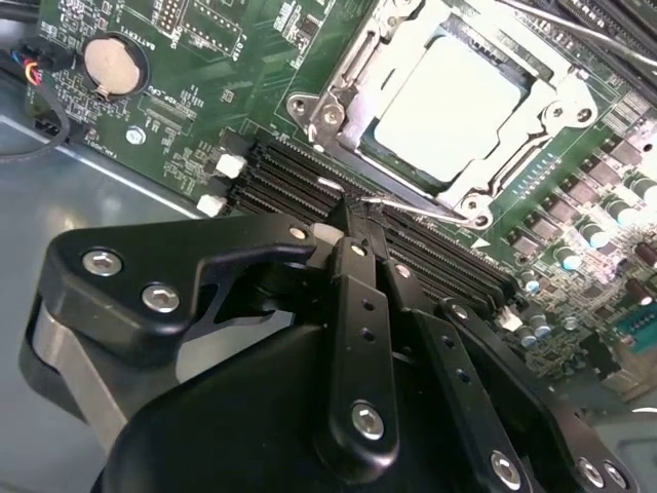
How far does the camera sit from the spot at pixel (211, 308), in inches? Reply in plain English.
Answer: 3.6 inches or so.
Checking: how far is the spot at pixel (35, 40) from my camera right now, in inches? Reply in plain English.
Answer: Roughly 5.7 inches from the viewpoint.
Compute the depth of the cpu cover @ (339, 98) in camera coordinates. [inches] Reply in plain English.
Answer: Looks like 6.0 inches.
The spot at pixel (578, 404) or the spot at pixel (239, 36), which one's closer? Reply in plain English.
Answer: It looks like the spot at pixel (239, 36) is nearer.
